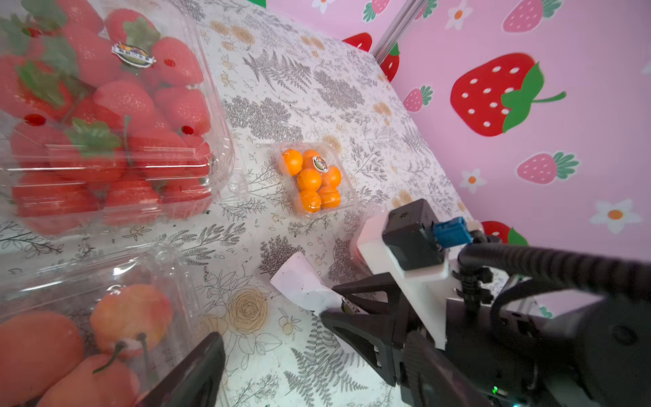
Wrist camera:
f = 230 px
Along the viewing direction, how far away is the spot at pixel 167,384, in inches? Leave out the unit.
2.6

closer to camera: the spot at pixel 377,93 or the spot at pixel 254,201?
spot at pixel 254,201

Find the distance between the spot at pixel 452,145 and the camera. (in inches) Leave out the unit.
25.0

